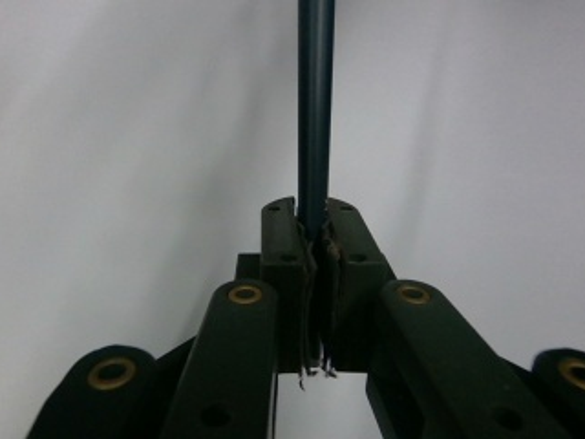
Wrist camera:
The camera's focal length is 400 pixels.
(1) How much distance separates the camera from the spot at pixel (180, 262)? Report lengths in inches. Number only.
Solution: 6.4
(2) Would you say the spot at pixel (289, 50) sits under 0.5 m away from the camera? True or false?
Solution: true
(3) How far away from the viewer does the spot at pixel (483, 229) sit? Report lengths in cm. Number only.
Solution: 17.1
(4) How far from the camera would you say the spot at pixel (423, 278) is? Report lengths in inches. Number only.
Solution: 6.4
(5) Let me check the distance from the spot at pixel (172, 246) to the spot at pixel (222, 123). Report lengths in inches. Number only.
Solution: 2.6
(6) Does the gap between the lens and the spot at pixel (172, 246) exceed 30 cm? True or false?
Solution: false
